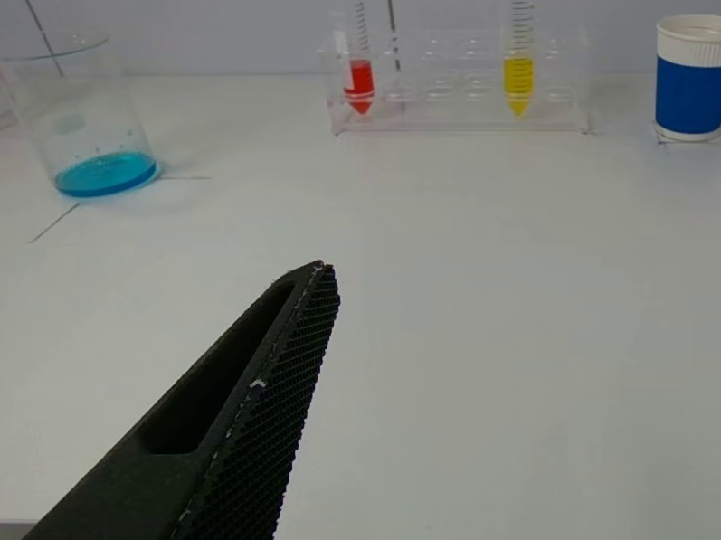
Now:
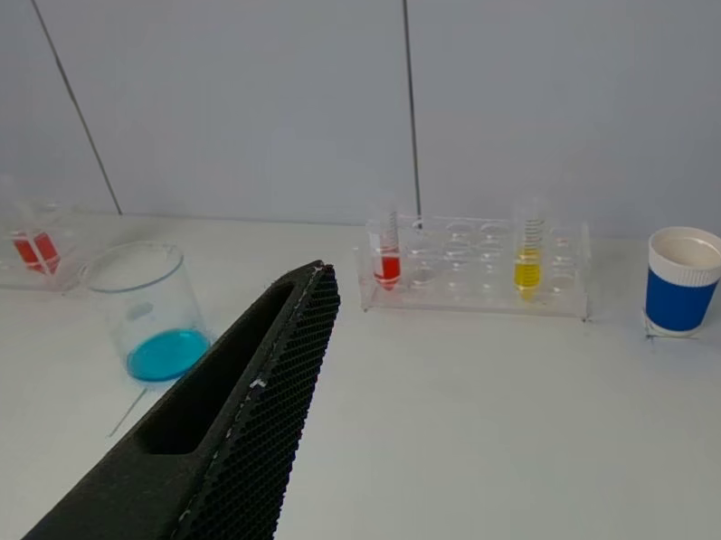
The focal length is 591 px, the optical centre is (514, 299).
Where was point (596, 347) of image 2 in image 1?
[601, 153]
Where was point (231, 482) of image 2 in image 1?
on the gripper
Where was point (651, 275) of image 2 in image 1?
[661, 63]
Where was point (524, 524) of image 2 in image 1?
[524, 296]
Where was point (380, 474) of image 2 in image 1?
[351, 261]
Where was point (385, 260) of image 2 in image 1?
[355, 67]
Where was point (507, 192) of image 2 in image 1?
[493, 21]
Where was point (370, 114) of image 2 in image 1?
out of view
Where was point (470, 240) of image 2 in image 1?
[454, 76]
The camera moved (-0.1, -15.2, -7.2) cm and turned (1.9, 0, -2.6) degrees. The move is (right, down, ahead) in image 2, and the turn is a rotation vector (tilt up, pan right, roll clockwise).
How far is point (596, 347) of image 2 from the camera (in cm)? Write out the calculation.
Same point in image 1: (601, 153)
Lens distortion: small
With the camera's turn undone = (601, 153) rotated by (-1.9, 0, 2.6) degrees = (606, 178)
Shift in y = 178 - 347 = -169 px
Pixels from centre = 178 - 299 = -121 px
Depth = (focal length × move down - pixels from centre × move ahead) / shift = (591 × (-15.2) - (-121) × (-7.2)) / (-169) = (-8983.2 - 871.2) / (-169) = -9854.4 / (-169) = 58.3 cm
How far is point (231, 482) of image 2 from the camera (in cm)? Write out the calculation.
Same point in image 1: it moves with the camera, so can't triangulate
Estimated depth ≈ 7.9 cm
